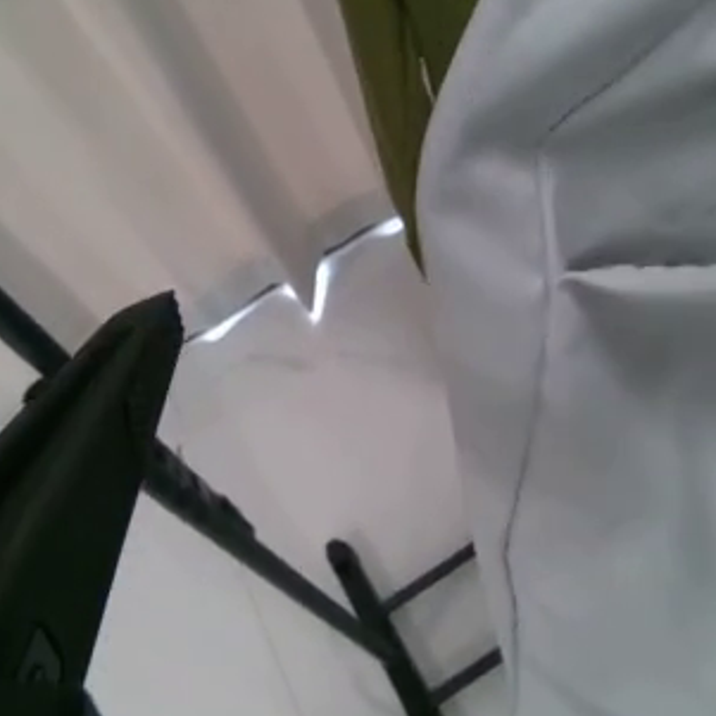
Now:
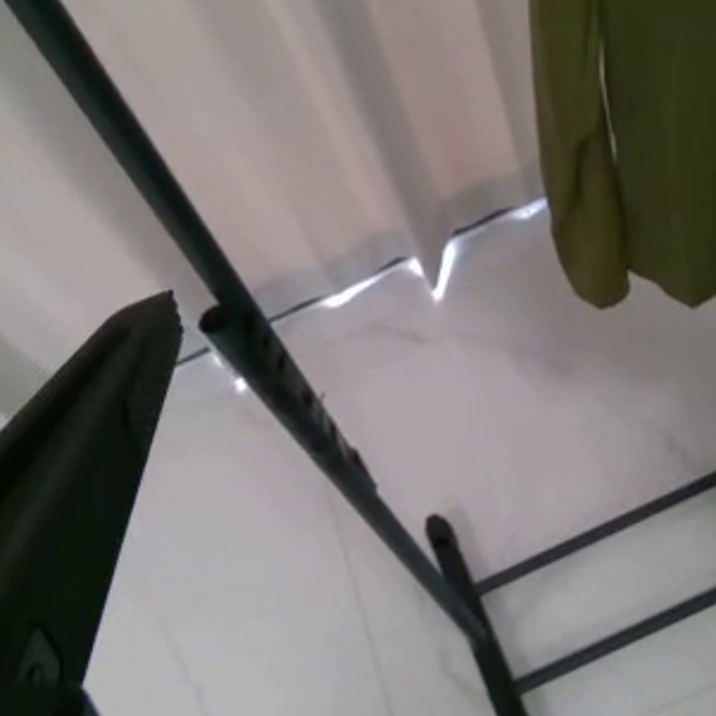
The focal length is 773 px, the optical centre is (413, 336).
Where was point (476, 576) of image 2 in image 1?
[382, 596]
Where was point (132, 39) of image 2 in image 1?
out of view
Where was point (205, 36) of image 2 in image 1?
[32, 84]
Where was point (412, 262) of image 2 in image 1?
[285, 288]
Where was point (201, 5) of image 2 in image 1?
[22, 53]
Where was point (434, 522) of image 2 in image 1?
[334, 547]
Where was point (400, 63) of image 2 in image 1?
[243, 91]
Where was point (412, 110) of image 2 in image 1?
[263, 137]
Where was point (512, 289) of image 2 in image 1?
[387, 302]
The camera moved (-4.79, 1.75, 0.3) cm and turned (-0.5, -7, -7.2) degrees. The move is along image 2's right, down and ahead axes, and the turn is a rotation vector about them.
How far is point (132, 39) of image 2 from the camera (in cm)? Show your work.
Same point in image 1: out of view, so can't triangulate
Depth ≈ 108.5 cm
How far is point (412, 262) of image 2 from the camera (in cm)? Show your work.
Same point in image 1: (285, 288)
Lens distortion: small
Corrected for the turn = (285, 288) rotated by (0.5, 7, 7.2) degrees = (388, 272)
Shift in x = 388 - 412 = -24 px
Pixels from centre = 388 - 413 = -25 px
Depth = (focal length · move right - pixels from centre · move ahead) / shift = (773 · (-4.79) - (-25) · 0.3) / (-24) = (-3702.67 - (-7.5)) / (-24) = -3695.17 / (-24) = 154.0 cm
